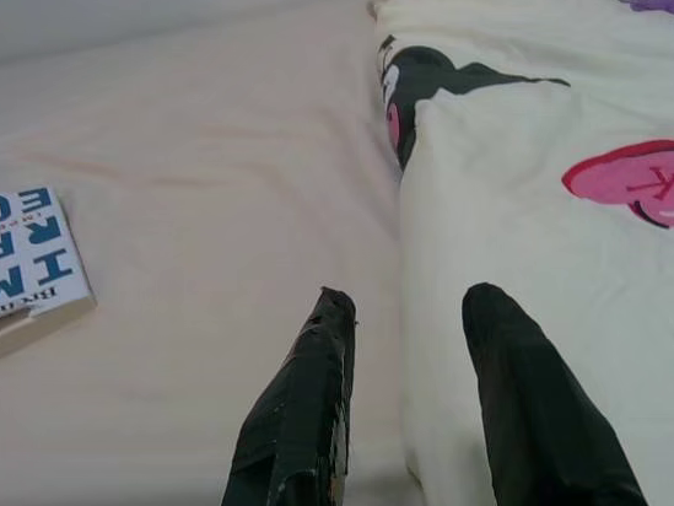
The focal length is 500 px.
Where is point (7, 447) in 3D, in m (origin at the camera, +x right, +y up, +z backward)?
(-0.195, -0.116, -0.306)

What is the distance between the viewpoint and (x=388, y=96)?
17.36 inches

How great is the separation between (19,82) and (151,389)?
0.799 m

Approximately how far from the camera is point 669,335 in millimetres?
189

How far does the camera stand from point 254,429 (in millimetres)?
70

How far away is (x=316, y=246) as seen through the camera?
0.370m

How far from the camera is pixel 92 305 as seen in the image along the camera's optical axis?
0.378 m

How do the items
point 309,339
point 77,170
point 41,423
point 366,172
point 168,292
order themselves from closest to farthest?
point 309,339 < point 41,423 < point 168,292 < point 366,172 < point 77,170

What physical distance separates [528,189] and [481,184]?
25 mm

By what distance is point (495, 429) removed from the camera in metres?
0.079

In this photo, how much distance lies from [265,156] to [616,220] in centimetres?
33.5

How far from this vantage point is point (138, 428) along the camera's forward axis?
29.3 centimetres

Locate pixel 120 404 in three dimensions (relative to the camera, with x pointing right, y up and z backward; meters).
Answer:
(-0.130, -0.092, -0.309)

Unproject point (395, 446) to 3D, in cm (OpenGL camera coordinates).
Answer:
(2.9, -9.4, -24.3)

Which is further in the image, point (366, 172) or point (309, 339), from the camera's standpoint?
point (366, 172)

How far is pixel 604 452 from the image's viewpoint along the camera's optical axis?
2.42 inches

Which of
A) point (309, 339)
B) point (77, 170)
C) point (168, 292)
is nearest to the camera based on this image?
point (309, 339)

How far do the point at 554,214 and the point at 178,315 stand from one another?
0.816ft

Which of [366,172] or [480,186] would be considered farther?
[366,172]

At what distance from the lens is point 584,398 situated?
68 mm

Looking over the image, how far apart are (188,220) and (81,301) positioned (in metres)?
0.106

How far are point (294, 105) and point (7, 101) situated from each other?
0.555m
